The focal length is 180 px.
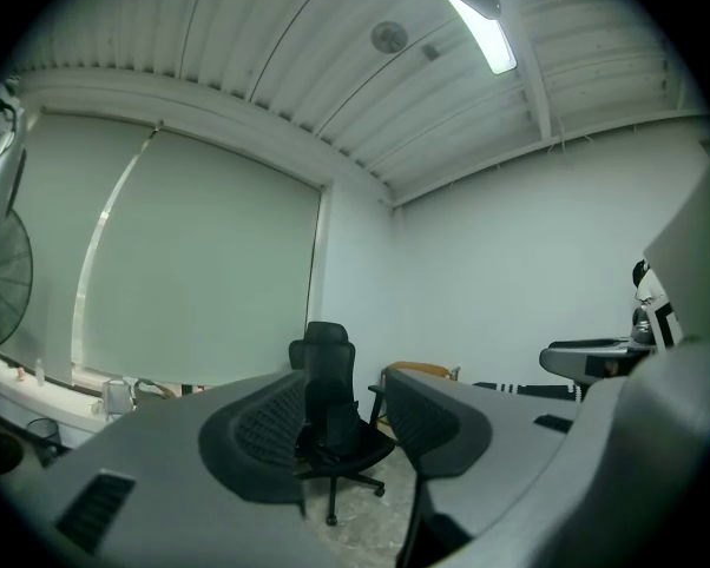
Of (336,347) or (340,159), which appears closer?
(336,347)

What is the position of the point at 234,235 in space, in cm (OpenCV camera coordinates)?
(-102.3, -42.1, 130.9)

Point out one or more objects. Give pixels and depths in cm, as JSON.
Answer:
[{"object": "chair", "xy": [329, 385], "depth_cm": 130.1}, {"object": "bag", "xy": [340, 428], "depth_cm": 87.5}]

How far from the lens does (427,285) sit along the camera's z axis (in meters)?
2.105

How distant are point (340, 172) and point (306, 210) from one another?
62.3 cm

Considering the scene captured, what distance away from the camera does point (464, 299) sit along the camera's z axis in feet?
5.795

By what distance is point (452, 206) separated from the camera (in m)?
2.014

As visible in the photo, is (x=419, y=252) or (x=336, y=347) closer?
(x=336, y=347)

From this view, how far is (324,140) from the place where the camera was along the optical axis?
1.691 metres

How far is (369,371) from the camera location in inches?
72.42

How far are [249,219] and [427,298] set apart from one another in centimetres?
208.3

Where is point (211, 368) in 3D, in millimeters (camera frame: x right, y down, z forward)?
(-1100, 652, 1066)

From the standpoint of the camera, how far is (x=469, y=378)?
1.540m

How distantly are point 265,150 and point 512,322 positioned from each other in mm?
2925

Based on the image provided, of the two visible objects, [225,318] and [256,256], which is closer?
[225,318]

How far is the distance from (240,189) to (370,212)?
1.532m

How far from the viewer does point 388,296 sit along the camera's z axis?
2221 millimetres

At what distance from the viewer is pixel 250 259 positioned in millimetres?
1390
